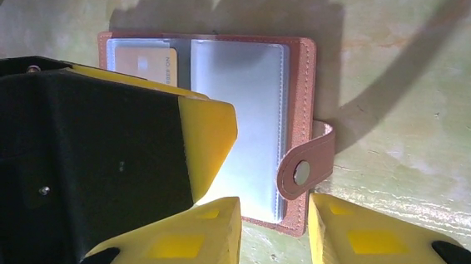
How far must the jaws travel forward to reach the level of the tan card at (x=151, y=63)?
Approximately 115 mm

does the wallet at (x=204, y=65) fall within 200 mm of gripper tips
Yes

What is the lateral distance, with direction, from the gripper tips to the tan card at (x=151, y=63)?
73 mm to the left

